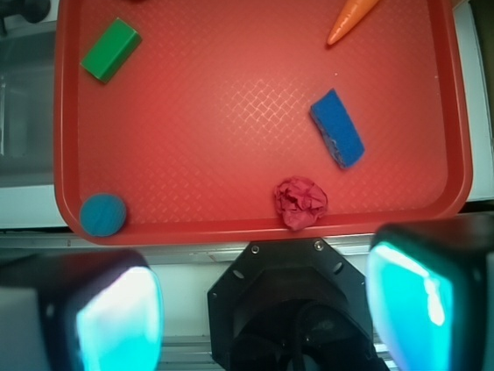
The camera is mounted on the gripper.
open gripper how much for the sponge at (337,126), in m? 0.03 m
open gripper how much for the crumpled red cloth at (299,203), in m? 0.05 m
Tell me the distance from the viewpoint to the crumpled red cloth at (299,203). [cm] 26 cm
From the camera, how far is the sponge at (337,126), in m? 0.28 m
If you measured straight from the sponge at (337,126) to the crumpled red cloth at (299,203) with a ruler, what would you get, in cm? 8 cm
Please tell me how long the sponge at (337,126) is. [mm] 72 mm
